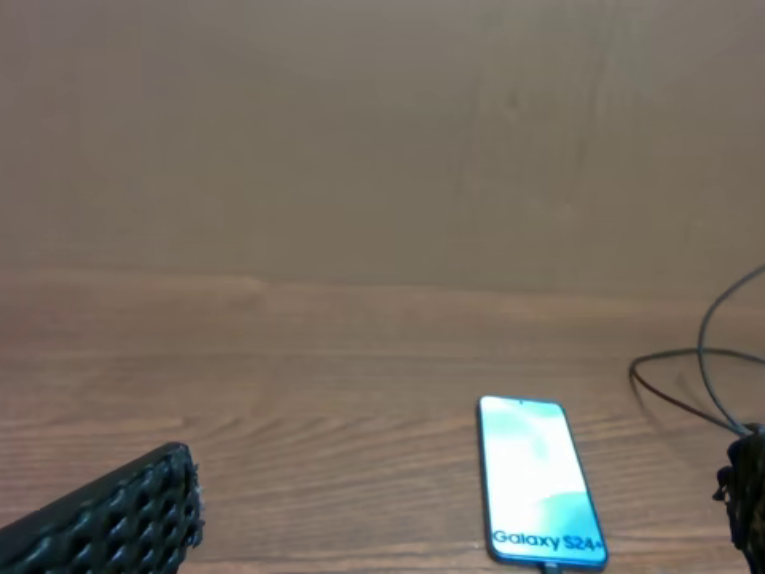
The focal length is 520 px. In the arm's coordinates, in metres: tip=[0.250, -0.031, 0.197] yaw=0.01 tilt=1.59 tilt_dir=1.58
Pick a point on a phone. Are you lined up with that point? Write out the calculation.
Phone: pixel (541, 512)
Going straight down, the gripper lands: below the image
Gap right in the image ≈ 0.096 m
Gap up in the image ≈ 0.178 m
Image right, in the arm's axes = (cos(yaw), sin(yaw)) = (cos(0.01), sin(0.01)) = (1.000, 0.010)
Image up, in the arm's axes = (-sin(yaw), cos(yaw)) = (-0.010, 1.000)
Move = gap right · image right + gap up · image up = 0.096 · (1.000, 0.010) + 0.178 · (-0.010, 1.000) = (0.094, 0.179) m
New position = tip + move = (0.250, -0.031) + (0.094, 0.179) = (0.344, 0.148) m
Distance to move = √(0.094² + 0.179²) = 0.202 m
Lined up (within 0.02 m)? 0.202 ≥ 0.02, so no
